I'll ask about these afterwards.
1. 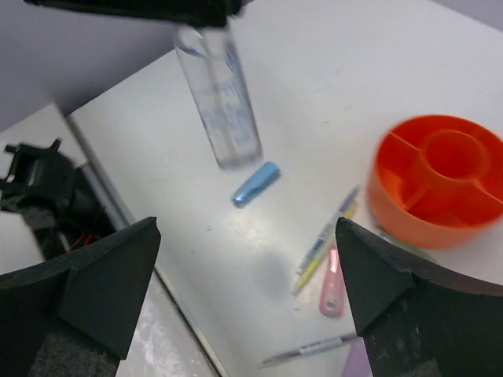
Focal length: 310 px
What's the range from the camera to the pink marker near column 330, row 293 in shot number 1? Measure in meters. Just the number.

0.367

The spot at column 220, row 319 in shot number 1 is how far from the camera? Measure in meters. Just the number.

0.383

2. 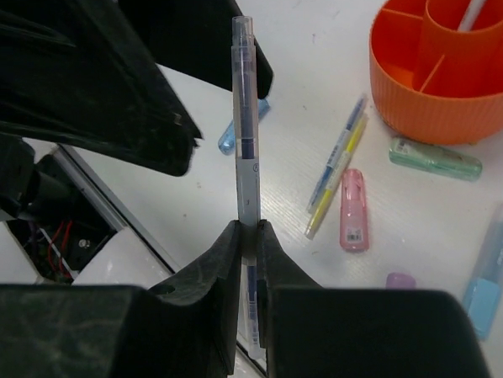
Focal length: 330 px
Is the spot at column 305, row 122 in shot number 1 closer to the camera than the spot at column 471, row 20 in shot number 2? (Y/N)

N

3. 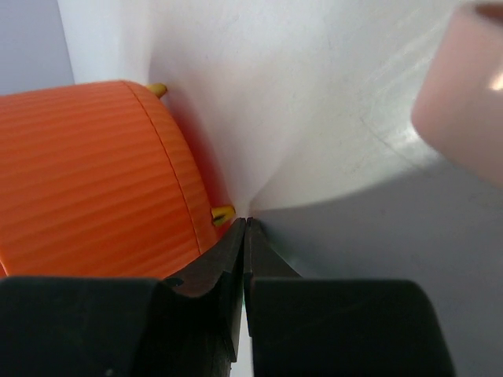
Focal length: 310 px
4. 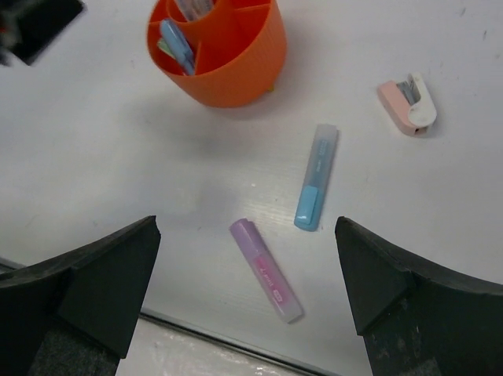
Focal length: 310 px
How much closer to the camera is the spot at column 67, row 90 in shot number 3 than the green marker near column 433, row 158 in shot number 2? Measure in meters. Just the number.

0.164

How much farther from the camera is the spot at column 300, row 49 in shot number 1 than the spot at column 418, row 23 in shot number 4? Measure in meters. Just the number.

0.248

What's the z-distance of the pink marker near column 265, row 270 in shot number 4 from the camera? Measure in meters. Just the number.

0.325

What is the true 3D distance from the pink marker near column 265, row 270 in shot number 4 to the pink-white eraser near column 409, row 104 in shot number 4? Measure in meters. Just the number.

0.224

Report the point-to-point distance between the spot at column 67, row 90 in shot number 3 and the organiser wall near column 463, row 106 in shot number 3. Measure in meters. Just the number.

0.167

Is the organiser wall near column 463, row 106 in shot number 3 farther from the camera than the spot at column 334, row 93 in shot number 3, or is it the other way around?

spot at column 334, row 93 in shot number 3

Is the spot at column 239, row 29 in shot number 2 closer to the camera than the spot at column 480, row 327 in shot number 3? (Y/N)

N

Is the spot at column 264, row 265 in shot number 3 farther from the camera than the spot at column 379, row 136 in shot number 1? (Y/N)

N

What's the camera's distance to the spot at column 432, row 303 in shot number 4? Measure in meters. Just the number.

0.066

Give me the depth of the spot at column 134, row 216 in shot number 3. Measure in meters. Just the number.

0.130

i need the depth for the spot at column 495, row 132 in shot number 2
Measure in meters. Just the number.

0.292

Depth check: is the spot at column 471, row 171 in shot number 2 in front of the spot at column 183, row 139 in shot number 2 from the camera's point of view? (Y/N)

N

